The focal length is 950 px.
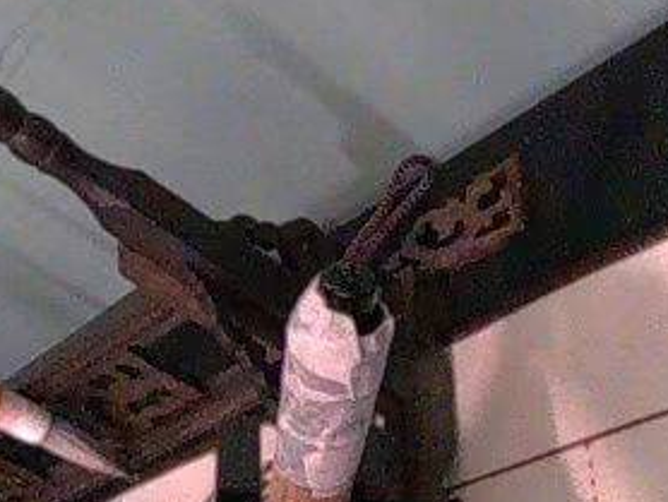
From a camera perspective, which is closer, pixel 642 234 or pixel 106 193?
pixel 106 193

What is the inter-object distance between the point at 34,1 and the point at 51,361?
0.14m

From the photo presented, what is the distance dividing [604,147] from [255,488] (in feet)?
0.71

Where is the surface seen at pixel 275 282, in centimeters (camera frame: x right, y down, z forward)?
(-1.7, 0.9, 27.8)

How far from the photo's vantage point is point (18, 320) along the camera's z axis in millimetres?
521

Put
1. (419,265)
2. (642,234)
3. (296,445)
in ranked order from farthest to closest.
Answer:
(419,265)
(642,234)
(296,445)

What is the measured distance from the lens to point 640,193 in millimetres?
309

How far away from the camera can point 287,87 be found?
0.38m

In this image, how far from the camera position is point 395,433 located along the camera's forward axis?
0.29 meters

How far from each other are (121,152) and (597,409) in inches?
9.17

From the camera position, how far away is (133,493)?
0.44 m

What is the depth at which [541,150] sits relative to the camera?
1.168 feet

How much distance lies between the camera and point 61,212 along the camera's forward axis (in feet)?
1.47

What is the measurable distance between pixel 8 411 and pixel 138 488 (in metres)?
0.14

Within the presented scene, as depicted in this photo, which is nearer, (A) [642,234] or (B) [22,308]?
(A) [642,234]

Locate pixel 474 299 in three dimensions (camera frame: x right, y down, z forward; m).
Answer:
(0.049, 0.016, 0.342)

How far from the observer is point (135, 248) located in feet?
0.84

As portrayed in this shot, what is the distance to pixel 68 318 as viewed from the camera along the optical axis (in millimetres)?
517

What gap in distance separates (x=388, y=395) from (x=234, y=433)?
13.5 centimetres

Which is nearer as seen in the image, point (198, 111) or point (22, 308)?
point (198, 111)

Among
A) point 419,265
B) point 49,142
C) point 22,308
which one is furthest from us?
point 22,308

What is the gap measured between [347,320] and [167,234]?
0.419 feet

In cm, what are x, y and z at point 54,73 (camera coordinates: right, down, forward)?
(-11.6, -7.3, 38.0)
